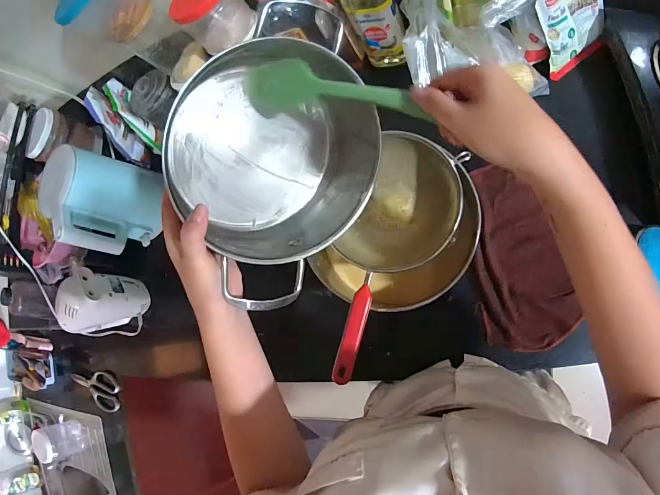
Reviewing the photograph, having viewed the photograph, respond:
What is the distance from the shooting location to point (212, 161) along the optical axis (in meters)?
0.394

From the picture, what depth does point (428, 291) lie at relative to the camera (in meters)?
0.508

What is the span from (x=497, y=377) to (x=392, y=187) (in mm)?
284

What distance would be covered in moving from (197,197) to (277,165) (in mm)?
97

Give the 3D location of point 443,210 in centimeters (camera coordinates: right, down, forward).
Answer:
(14.2, -4.9, 46.9)

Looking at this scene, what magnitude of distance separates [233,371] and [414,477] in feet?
0.699

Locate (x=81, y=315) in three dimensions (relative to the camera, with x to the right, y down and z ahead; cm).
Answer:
(-46.6, 11.3, 60.1)

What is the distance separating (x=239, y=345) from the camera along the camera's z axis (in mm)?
360

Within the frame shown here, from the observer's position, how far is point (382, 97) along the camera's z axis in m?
0.295

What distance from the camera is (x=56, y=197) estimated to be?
518 mm

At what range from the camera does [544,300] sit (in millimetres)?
502

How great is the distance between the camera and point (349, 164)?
1.386ft

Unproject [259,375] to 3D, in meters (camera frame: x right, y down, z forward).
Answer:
(-0.072, 0.129, 0.368)

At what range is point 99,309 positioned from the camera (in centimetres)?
62.3

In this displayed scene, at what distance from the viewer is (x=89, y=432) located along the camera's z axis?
30.89 inches

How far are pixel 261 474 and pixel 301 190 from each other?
325 mm
